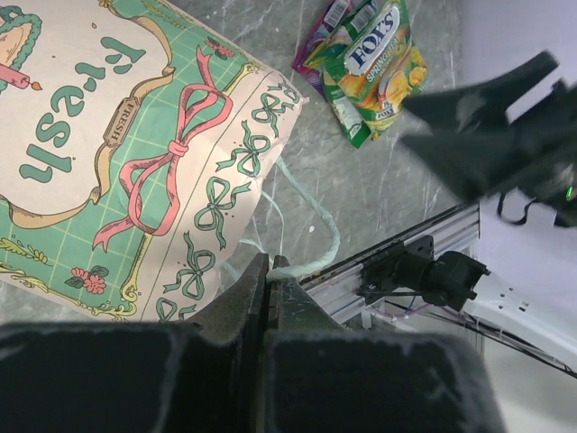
> Which lies at a shorter distance from the camera: the spot at pixel x=342, y=336 or the spot at pixel x=49, y=18?
The spot at pixel x=342, y=336.
> Which lies at a shorter distance from the camera: the spot at pixel x=497, y=245 or the spot at pixel x=199, y=155?
The spot at pixel x=199, y=155.
> Which lies at a shorter distance from the camera: the spot at pixel x=80, y=340 or the spot at pixel x=178, y=161?
The spot at pixel x=80, y=340.
> what is distance of the spot at pixel x=515, y=306 to the camera
Report lengths in centimeters.
49.5 centimeters.
> So how far is the spot at pixel x=342, y=336 from the spot at pixel x=178, y=161, in centimeters?
15.0 centimeters.
